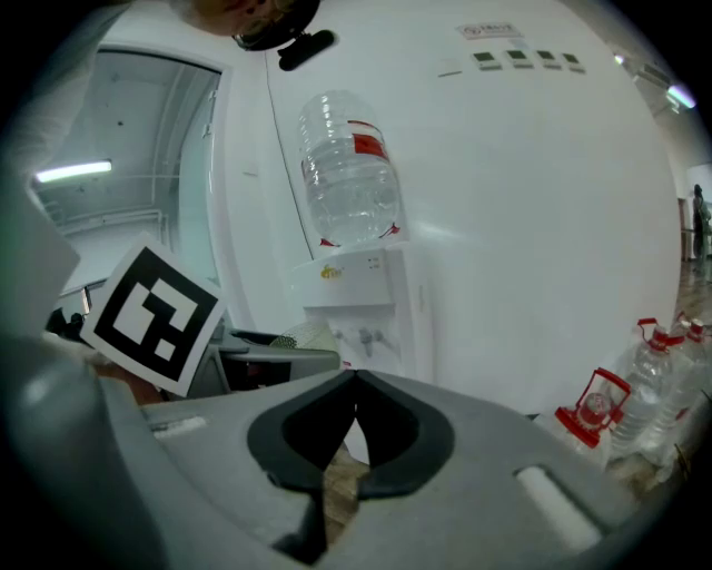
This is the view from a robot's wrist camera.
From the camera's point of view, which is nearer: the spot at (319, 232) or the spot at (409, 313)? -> spot at (409, 313)
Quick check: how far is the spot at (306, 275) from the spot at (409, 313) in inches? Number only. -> 9.6
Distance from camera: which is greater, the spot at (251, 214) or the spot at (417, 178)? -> spot at (251, 214)
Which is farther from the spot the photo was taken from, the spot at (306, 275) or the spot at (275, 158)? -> spot at (275, 158)
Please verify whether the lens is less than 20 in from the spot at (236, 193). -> nope
